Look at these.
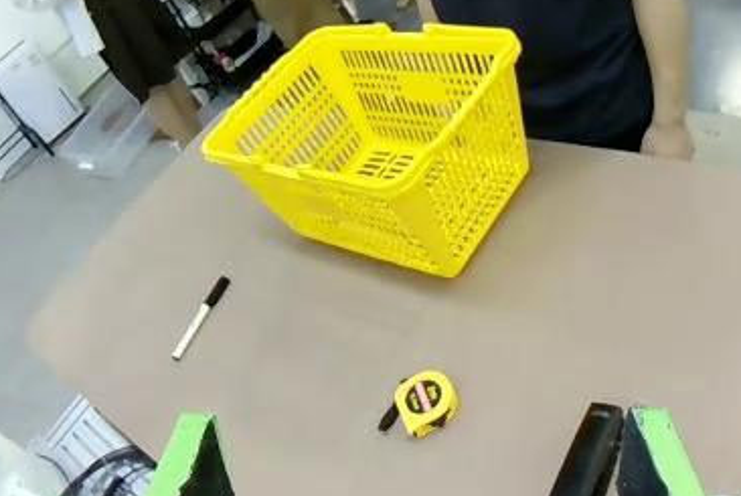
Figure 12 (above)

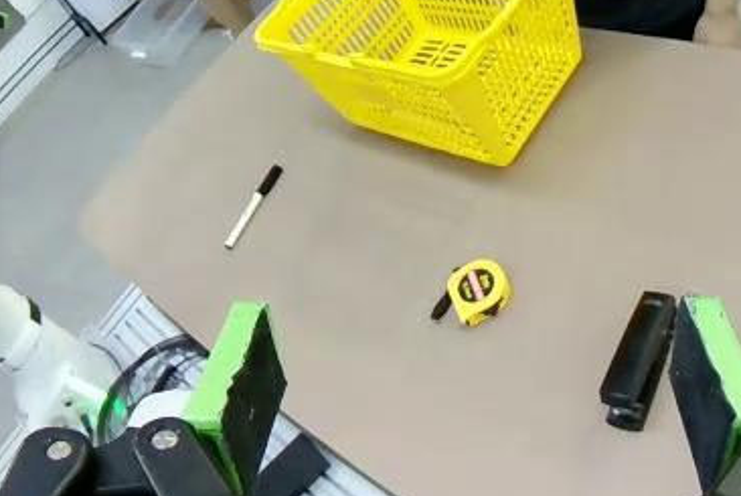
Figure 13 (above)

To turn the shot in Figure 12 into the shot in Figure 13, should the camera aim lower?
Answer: yes
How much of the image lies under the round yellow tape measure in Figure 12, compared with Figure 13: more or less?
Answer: less
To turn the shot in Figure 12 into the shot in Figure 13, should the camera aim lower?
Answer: yes
